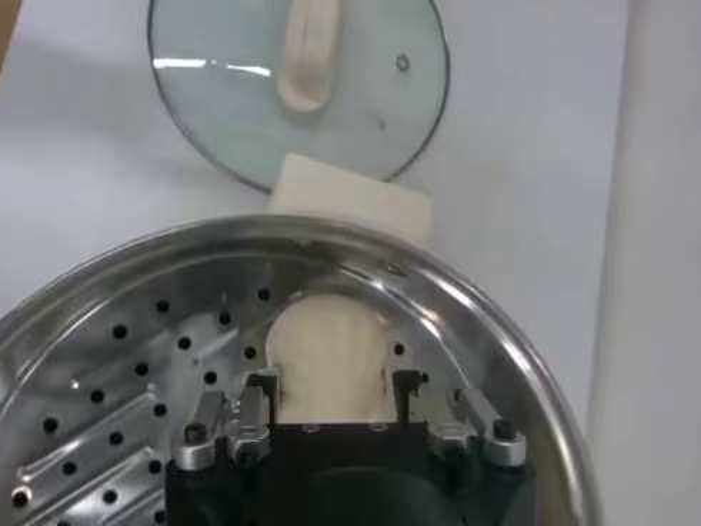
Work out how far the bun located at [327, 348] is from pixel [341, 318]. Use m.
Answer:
0.017
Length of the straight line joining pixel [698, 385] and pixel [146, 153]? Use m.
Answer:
0.597
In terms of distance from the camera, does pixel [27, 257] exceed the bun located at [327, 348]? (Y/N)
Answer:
Y.
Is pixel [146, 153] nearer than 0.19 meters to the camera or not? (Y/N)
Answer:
N.
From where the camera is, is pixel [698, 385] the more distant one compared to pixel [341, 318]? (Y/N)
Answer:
Y.
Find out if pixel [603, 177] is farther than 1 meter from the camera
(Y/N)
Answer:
N.
